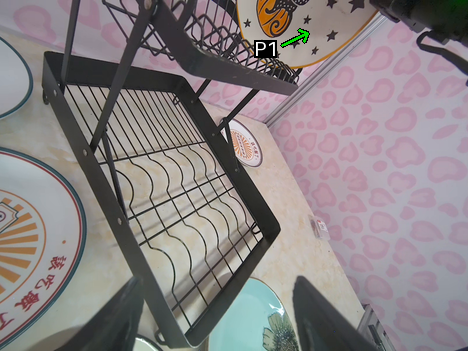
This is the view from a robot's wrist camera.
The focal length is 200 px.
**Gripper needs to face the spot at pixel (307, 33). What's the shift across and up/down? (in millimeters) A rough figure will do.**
right: 144, up: 136

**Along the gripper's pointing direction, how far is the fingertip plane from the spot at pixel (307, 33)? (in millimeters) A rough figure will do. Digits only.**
297

